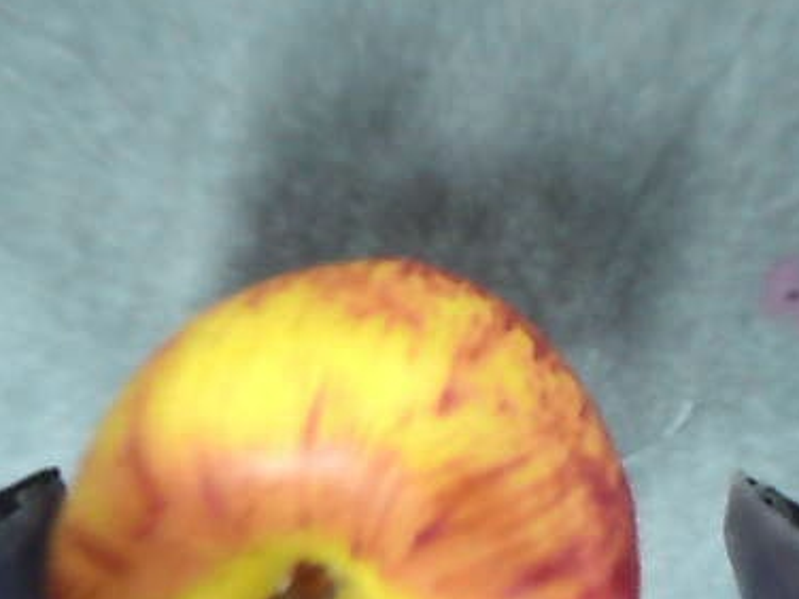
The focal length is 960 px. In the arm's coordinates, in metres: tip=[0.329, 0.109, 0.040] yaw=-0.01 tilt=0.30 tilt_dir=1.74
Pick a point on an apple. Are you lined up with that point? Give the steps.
Apple: pixel (347, 527)
Where the gripper would land: (417, 496)
Gap right in the image: about -0.006 m
Gap up in the image: about 0.005 m (measured in the arm's xy plane; from this camera angle, the point appears below the landing spot)
Image right, in the arm's axes = (cos(yaw), sin(yaw)) = (cos(-0.01), sin(-0.01)) = (1.000, -0.010)
Image up, in the arm's axes = (-sin(yaw), cos(yaw)) = (0.010, 1.000)
Move = gap right * image right + gap up * image up = -0.006 * (1.000, -0.010) + 0.005 * (0.010, 1.000) = (-0.006, 0.005) m
New position = tip + move = (0.329, 0.109) + (-0.006, 0.005) = (0.323, 0.114) m
Length of the move = sqrt((-0.006)^2 + 0.005^2) = 0.008 m
Lined up (within 0.02 m)? 0.008 < 0.02, so yes
